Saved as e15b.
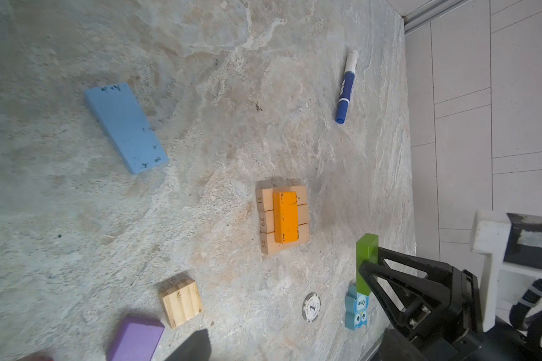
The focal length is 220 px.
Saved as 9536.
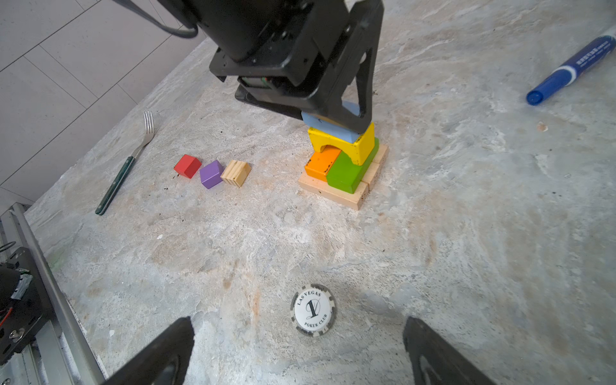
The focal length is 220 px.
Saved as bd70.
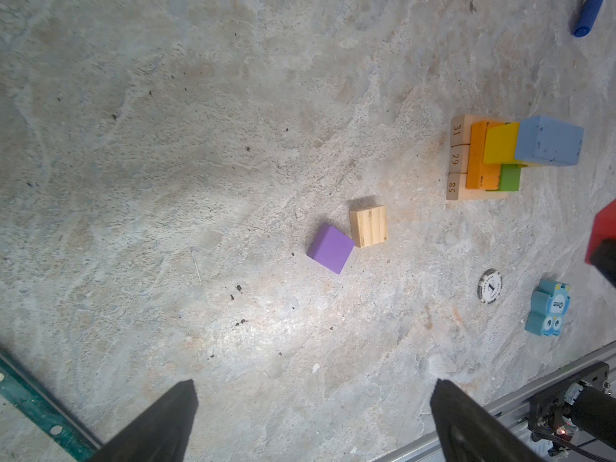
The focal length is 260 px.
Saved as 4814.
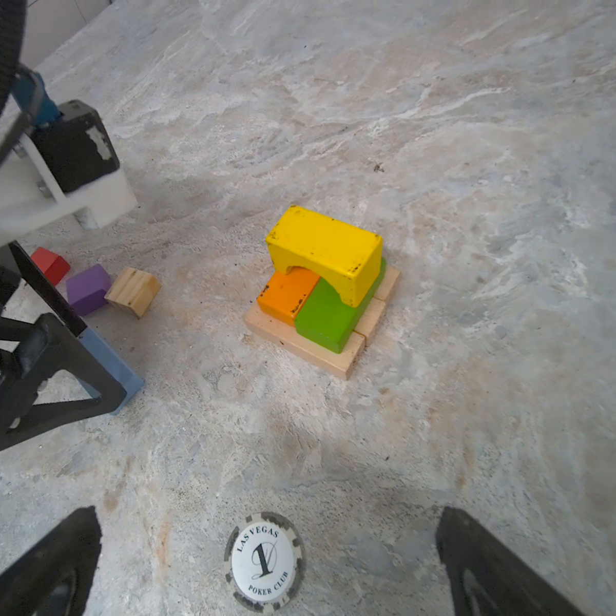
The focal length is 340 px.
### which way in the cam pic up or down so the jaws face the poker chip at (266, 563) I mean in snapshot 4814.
down

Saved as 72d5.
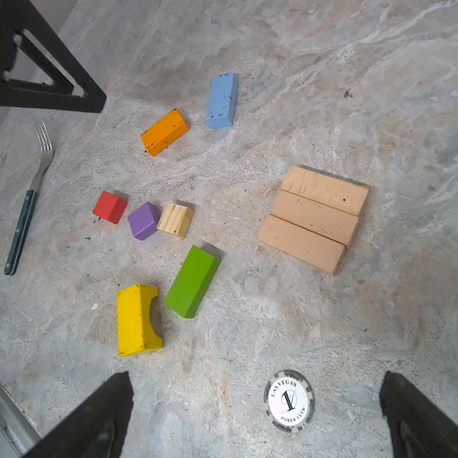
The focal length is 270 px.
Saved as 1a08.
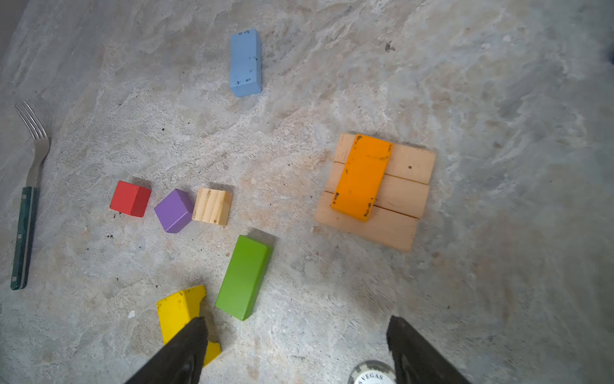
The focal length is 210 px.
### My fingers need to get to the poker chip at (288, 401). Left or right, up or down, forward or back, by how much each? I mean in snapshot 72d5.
right by 2.9 cm, down by 12.1 cm, forward by 7.6 cm

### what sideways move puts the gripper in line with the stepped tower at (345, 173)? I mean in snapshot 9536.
right by 5.1 cm

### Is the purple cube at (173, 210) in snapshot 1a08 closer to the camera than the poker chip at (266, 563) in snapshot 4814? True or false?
false

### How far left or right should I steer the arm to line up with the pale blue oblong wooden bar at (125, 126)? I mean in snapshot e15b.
left by 13.1 cm

